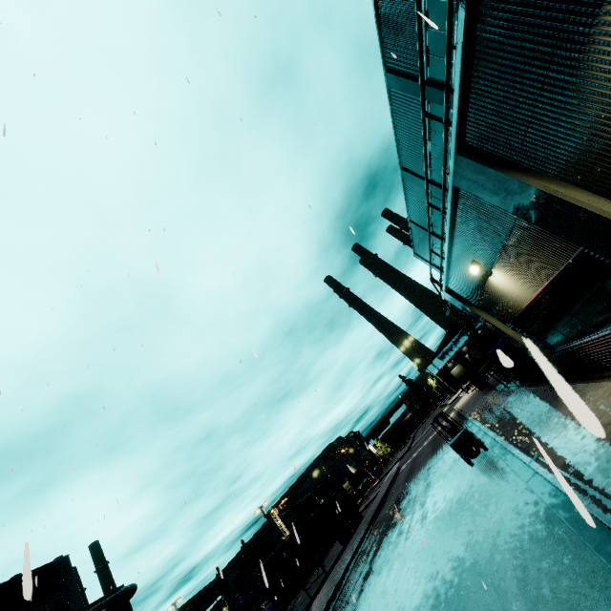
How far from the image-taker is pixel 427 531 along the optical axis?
11531 mm

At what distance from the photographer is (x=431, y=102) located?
16422mm

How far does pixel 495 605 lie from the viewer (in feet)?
17.4

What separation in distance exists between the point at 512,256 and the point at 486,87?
13.9 ft

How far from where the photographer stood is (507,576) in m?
5.62

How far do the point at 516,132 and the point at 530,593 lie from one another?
23.2ft

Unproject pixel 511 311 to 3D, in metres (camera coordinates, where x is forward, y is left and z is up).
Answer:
(9.85, -6.63, -0.20)

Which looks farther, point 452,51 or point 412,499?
point 412,499

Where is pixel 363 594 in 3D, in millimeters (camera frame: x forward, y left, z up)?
(12203, -2307, -11536)

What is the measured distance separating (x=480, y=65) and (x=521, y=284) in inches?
227

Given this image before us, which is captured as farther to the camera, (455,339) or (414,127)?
(455,339)

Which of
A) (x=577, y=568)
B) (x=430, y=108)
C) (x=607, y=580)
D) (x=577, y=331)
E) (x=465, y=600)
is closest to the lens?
(x=607, y=580)

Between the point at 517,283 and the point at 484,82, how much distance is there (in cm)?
556

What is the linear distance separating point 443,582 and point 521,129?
9750 millimetres

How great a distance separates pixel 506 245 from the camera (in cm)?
695

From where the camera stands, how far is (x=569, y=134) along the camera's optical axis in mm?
3859

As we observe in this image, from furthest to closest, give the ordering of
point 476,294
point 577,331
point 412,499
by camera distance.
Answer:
point 412,499
point 476,294
point 577,331

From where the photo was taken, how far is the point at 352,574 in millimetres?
16609

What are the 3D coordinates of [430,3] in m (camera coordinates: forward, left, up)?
(12.27, -5.00, 12.13)

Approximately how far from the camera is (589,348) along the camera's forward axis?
8.18 m

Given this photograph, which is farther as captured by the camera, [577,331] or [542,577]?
[577,331]

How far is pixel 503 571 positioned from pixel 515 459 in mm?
4496

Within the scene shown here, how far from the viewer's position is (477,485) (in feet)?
35.2
